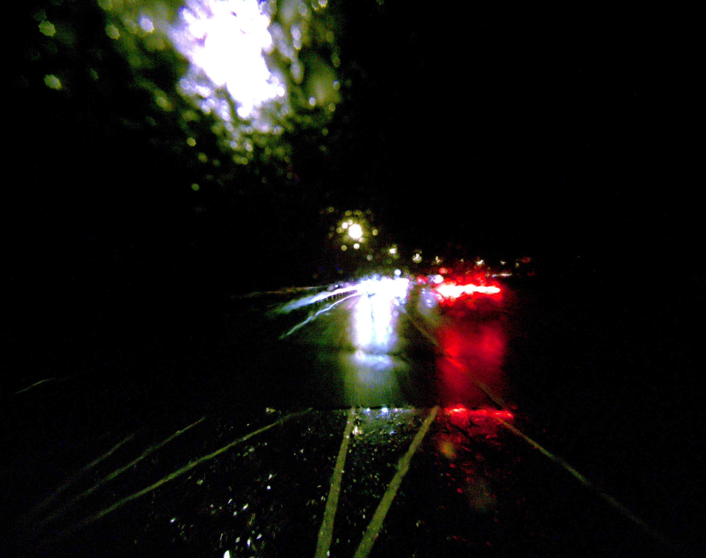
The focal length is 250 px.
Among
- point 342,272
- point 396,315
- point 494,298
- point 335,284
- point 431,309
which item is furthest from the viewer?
point 342,272

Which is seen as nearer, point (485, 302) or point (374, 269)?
point (485, 302)

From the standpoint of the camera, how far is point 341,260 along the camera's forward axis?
36253 millimetres

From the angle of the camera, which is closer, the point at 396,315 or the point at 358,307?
the point at 396,315

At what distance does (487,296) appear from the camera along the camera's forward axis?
6.88 metres

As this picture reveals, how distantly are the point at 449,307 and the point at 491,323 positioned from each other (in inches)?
44.8

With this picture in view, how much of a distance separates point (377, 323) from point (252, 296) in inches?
270

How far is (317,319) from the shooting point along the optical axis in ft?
33.7

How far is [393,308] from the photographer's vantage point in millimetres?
13128

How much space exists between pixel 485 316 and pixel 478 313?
0.21 meters

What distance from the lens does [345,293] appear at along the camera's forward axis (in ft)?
78.1

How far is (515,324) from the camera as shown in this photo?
682 cm

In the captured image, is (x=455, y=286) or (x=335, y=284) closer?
(x=455, y=286)

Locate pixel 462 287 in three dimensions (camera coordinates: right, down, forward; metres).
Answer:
(3.12, 0.17, 7.15)

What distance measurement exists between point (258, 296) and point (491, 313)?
10.8 m

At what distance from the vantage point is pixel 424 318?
9774 millimetres

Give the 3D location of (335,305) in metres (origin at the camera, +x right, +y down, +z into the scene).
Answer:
(-1.18, 1.47, 15.24)

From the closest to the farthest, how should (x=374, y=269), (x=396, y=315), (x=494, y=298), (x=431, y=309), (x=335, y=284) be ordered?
(x=494, y=298)
(x=431, y=309)
(x=396, y=315)
(x=374, y=269)
(x=335, y=284)

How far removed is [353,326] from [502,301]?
4733 millimetres

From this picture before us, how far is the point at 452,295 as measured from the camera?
7.13 m

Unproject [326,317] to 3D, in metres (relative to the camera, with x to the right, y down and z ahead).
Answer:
(-1.21, 1.57, 10.86)

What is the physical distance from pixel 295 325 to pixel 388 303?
311 inches

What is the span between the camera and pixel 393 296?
2183 centimetres
